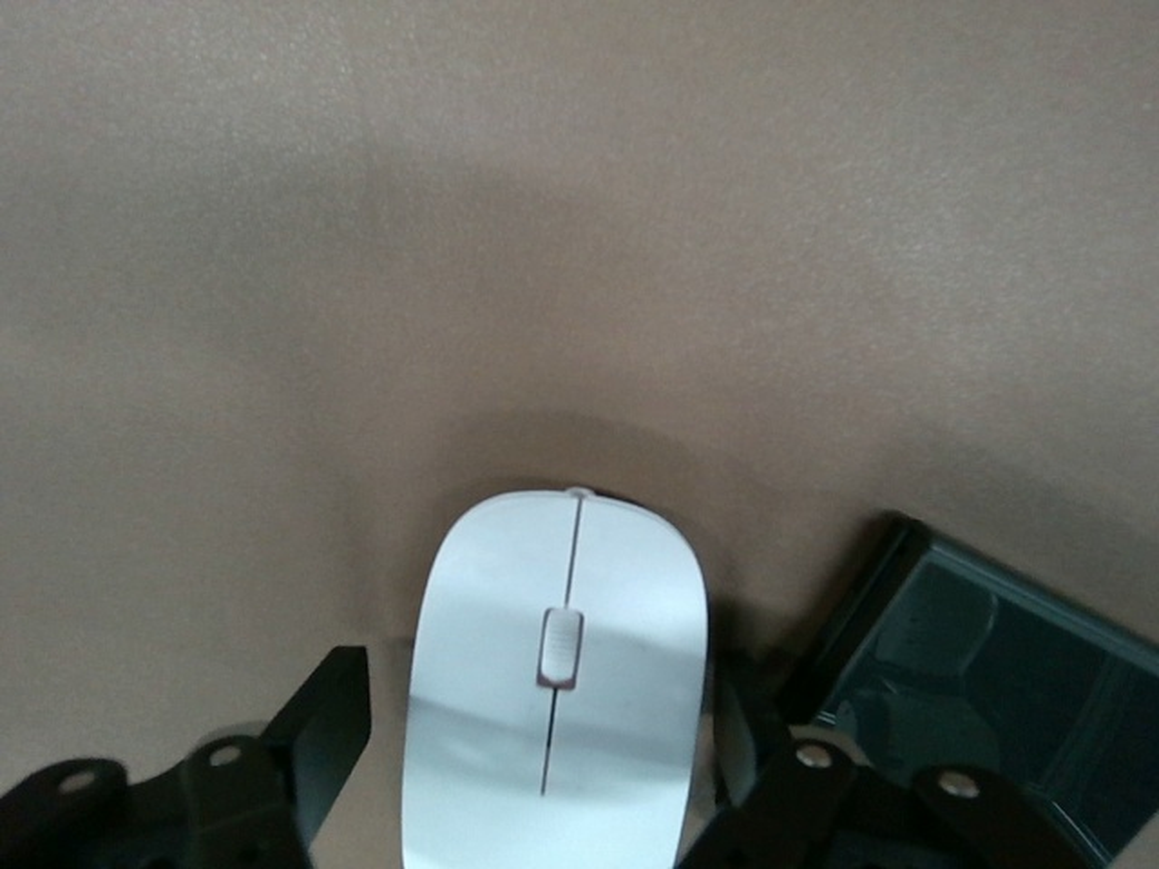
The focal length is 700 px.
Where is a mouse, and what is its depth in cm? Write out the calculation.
Location: (562, 638)
Opposite edges: (411, 672), (702, 693)
Apparent span = √((702 − 411)² + (693 − 672)²) = 292 px
Real span ≈ 5.4 cm
Depth = focal length × real span ÷ apparent span = 700 × 5.4 ÷ 292 = 12.9 cm
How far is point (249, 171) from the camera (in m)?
0.132
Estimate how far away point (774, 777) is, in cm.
10.7
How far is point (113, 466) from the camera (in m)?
0.148
